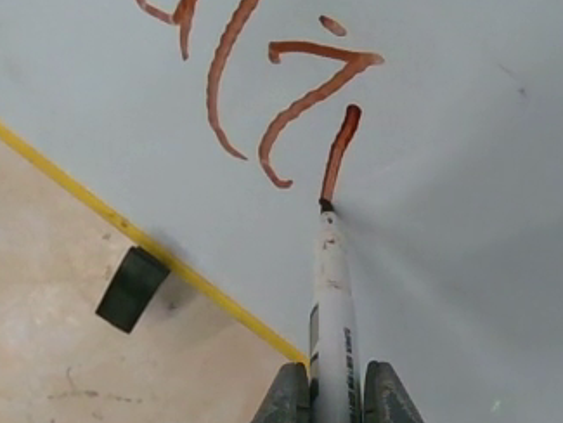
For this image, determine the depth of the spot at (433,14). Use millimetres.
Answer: 143mm from the camera.
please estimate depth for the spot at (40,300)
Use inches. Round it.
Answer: Looks like 11in.
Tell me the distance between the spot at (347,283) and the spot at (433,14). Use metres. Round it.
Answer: It comes to 0.06m.
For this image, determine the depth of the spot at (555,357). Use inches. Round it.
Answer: Looks like 7in.
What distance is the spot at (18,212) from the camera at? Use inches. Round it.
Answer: It's about 11in away.
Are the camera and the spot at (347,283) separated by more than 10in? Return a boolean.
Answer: False
